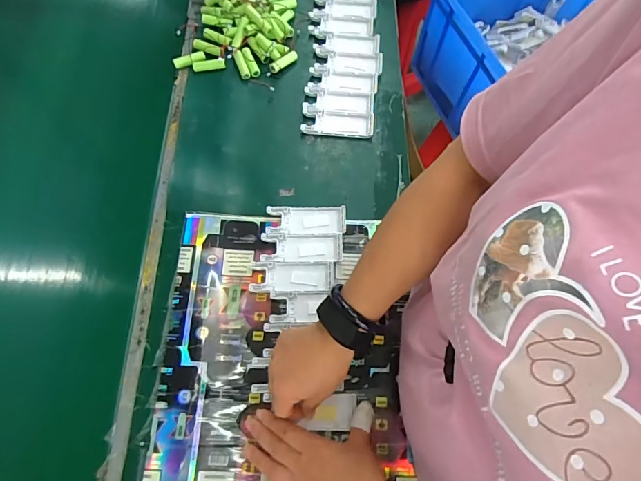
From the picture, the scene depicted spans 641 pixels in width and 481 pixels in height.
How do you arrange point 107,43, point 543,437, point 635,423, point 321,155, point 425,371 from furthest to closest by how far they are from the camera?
point 107,43, point 321,155, point 425,371, point 543,437, point 635,423

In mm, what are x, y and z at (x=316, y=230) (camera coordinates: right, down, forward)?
(-6, -13, 538)

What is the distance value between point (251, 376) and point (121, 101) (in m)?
1.15

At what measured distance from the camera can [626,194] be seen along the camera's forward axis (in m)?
0.17

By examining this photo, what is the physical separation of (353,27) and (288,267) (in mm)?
440

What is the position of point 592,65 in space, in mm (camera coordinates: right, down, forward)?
(145, -93, 214)

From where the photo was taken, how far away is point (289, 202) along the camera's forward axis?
21.88 inches

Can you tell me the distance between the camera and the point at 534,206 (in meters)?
0.20

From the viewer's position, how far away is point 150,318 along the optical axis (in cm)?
49.5

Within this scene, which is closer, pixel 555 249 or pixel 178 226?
pixel 555 249

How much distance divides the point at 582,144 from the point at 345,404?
0.37 meters

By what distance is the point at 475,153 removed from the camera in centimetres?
31.4

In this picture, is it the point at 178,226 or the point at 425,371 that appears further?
the point at 178,226

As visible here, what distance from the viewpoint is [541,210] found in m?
0.20

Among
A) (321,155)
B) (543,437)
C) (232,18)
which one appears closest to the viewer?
(543,437)

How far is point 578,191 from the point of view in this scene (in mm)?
186

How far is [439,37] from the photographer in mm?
876

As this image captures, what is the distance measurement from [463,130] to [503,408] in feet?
0.70

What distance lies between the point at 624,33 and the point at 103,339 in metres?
1.63

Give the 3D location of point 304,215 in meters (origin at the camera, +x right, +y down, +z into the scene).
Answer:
(-0.022, -0.033, 0.544)

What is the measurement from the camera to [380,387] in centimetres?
47.2

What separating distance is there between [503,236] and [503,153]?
3.78 inches

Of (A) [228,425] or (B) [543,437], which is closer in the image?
(B) [543,437]
